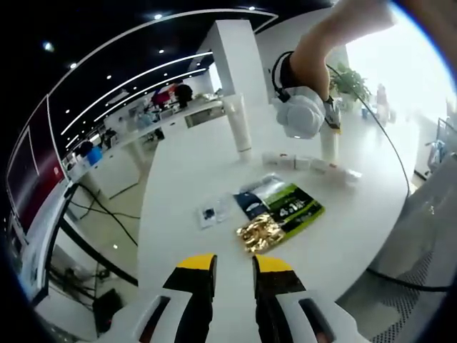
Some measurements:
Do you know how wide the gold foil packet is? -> 2.4 in.
